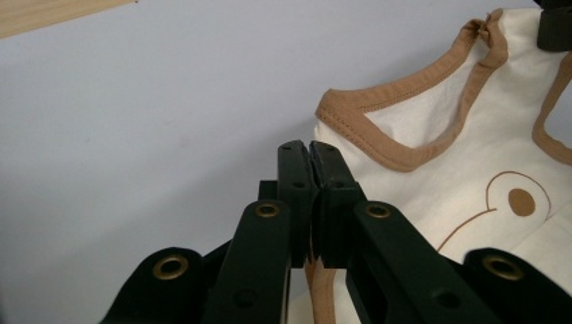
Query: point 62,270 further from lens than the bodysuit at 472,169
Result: no
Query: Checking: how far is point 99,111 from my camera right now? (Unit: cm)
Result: Somewhere near 20.8 cm.
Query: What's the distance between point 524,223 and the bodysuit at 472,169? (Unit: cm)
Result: I get 5.9 cm.
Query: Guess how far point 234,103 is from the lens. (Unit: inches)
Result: About 9.0 in.
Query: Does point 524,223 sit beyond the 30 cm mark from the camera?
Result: no
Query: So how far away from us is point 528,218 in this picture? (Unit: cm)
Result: Somewhere near 21.2 cm.
